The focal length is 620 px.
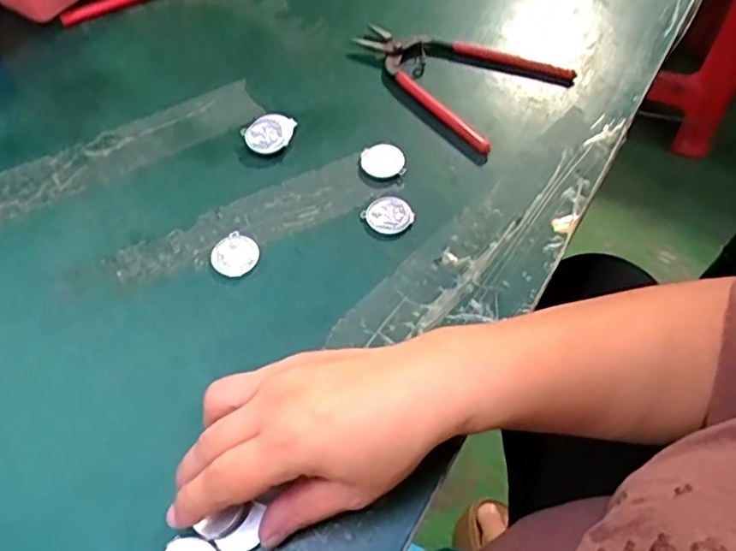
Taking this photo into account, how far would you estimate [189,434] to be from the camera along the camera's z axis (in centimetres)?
33.1

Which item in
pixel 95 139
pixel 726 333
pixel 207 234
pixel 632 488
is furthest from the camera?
pixel 95 139

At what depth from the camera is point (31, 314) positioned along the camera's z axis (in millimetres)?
372

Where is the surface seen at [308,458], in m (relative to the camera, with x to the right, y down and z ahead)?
(-0.025, 0.077, 0.263)

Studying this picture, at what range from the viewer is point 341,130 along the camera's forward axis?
44.9cm

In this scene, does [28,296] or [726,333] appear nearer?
[726,333]

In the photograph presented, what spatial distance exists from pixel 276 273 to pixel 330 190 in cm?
7.3

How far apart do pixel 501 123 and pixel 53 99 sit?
0.336 metres

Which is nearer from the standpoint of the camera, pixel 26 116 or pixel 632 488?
pixel 632 488

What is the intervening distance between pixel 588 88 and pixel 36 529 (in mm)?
463

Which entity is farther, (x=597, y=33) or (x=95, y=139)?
(x=597, y=33)

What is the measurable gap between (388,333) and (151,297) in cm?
14.6

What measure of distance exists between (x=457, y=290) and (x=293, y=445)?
0.162 meters

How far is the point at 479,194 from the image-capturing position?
0.418 meters

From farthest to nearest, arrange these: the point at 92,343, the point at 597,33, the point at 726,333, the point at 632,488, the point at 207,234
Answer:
1. the point at 597,33
2. the point at 207,234
3. the point at 92,343
4. the point at 726,333
5. the point at 632,488

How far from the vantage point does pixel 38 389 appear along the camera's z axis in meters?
0.347

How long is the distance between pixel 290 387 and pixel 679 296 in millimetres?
215

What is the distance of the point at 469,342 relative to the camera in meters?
0.306

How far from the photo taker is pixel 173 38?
1.653 feet

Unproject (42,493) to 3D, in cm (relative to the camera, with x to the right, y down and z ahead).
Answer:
(-16.6, 11.1, 31.7)

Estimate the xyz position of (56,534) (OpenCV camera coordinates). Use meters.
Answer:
(-0.154, 0.128, 0.305)

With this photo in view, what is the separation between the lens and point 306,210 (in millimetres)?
413

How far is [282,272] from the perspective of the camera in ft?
1.276
